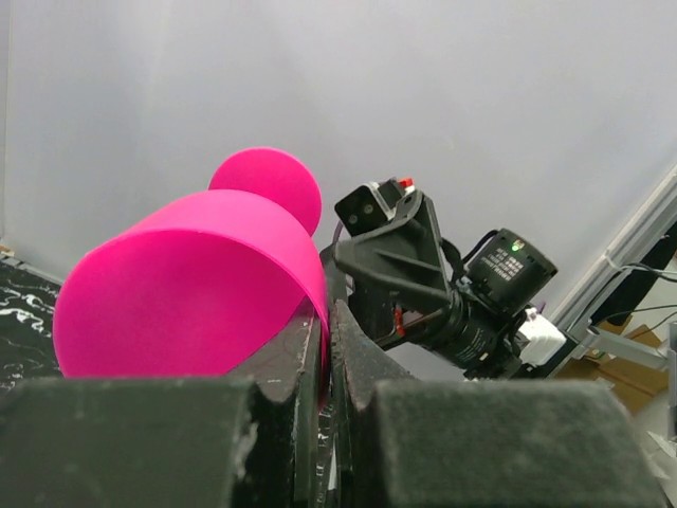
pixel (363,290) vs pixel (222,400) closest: pixel (222,400)
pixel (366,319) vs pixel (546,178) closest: pixel (366,319)
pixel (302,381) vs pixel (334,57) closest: pixel (302,381)
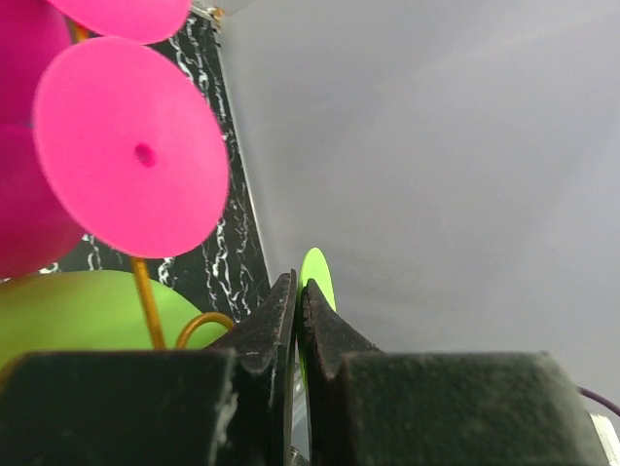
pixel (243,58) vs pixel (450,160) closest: pixel (450,160)
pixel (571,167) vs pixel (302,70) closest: pixel (571,167)
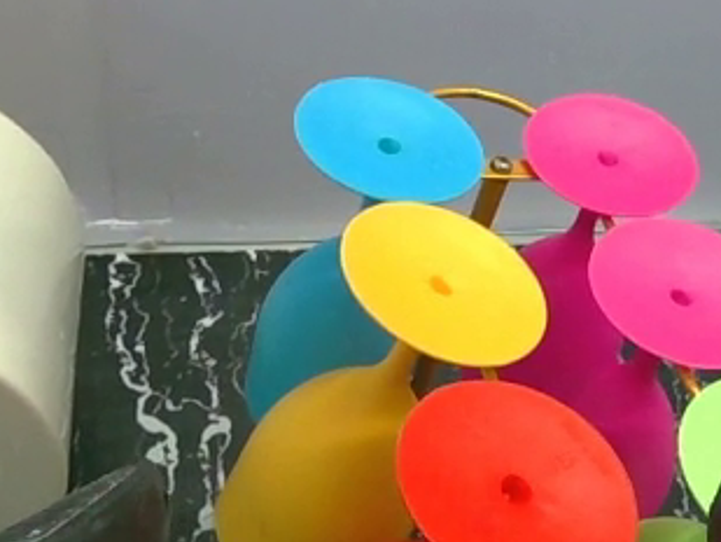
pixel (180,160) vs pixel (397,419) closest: pixel (397,419)
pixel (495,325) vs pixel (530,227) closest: pixel (495,325)
